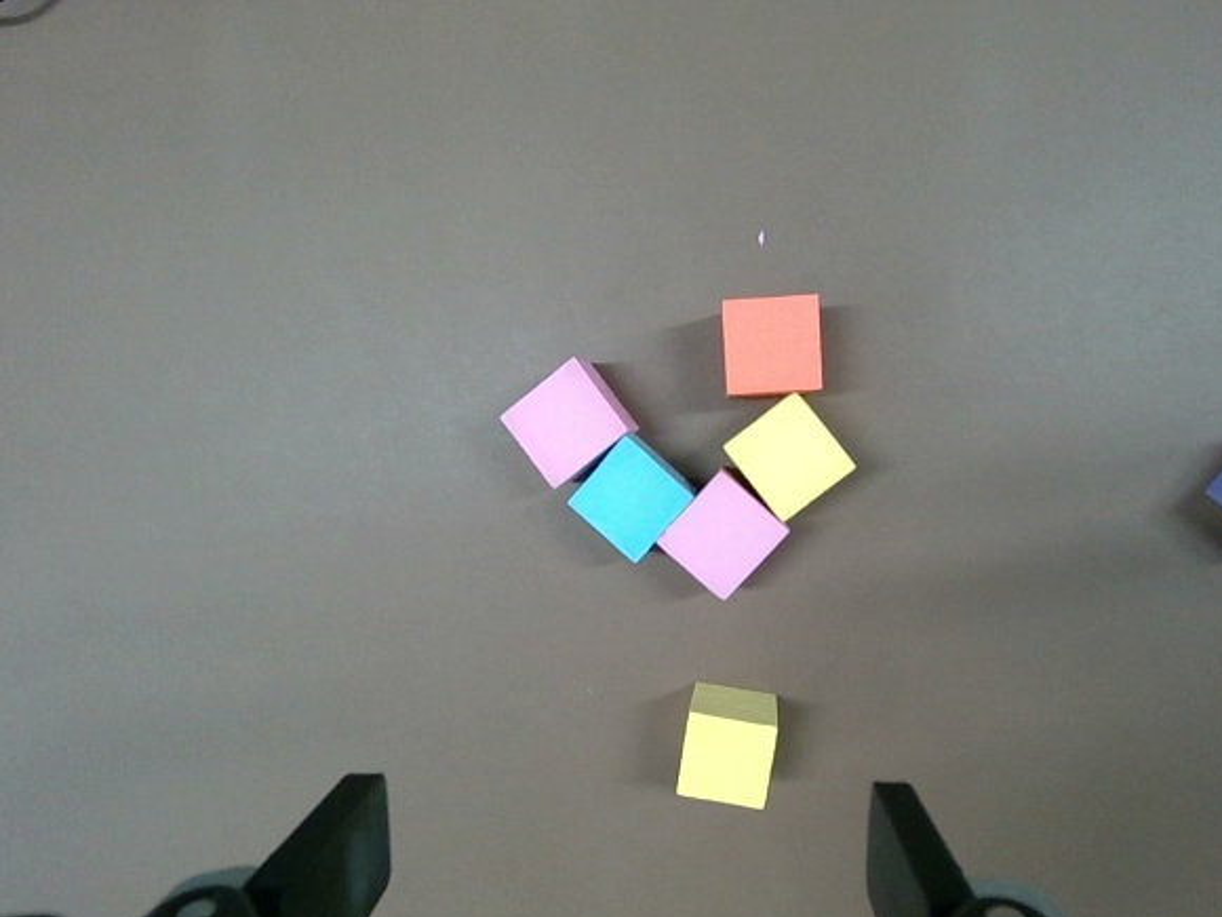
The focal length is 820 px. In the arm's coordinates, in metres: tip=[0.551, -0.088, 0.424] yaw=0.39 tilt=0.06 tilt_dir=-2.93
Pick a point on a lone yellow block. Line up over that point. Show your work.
Lone yellow block: at (727, 743)
Where the gripper would land: (702, 566)
Gap right in the image ~ 0.015 m
Gap up in the image ~ -0.119 m
Image right, in the arm's axes = (cos(yaw), sin(yaw)) = (cos(0.39), sin(0.39)) = (0.925, 0.380)
Image up, in the arm's axes = (-sin(yaw), cos(yaw)) = (-0.380, 0.925)
Move = gap right * image right + gap up * image up = 0.015 * (0.925, 0.380) + (-0.119) * (-0.380, 0.925) = (0.059, -0.104) m
Target = tip + move = (0.551, -0.088) + (0.059, -0.104) = (0.610, -0.192) m
Length of the move = sqrt(0.059**2 + (-0.104)**2) = 0.120 m
Lined up to begin with (within 0.02 m)? 0.120 >= 0.02, so no
